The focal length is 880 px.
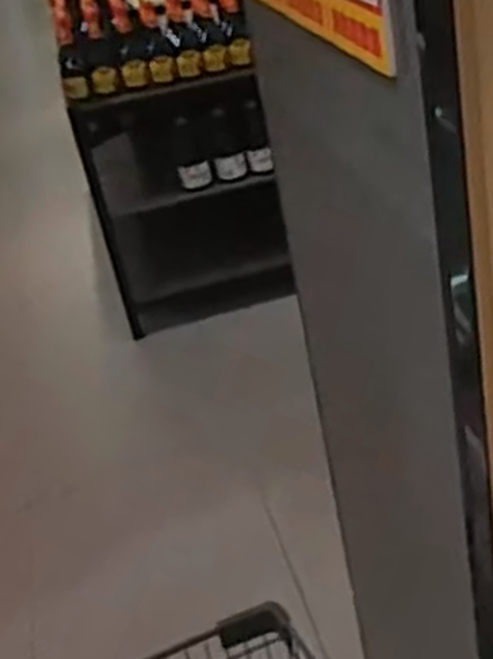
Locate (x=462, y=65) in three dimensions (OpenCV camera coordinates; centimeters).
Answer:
(13.5, -16.5, 53.0)

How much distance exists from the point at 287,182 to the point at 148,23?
1807 millimetres

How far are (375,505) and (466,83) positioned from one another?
886 millimetres

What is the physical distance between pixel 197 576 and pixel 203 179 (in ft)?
3.980

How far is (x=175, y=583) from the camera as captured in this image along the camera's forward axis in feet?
8.305

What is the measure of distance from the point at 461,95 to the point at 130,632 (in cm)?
217.0

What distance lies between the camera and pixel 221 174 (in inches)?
112.18

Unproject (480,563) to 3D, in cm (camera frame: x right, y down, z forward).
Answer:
(20.1, 20.0, 75.9)

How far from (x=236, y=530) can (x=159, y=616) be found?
30.5 cm

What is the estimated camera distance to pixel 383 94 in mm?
619

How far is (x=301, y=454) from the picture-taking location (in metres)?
2.629

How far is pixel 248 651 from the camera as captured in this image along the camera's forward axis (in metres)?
1.175

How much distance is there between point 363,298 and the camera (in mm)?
1207

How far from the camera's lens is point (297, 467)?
255.1 cm

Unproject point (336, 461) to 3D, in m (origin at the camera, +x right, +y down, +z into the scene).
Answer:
(0.135, 0.194, 1.321)

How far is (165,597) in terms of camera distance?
2507 mm

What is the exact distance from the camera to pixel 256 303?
2684 mm

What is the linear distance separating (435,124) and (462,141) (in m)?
0.021
